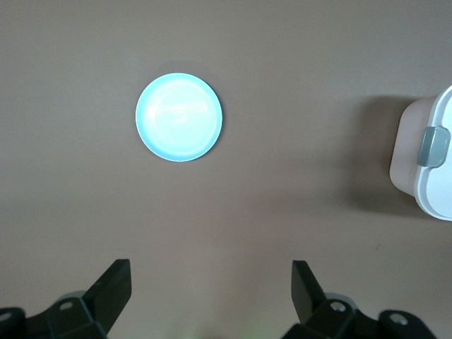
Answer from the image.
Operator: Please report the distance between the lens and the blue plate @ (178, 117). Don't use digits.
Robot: five hundred ninety-one millimetres
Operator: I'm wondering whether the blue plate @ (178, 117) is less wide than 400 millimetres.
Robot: yes
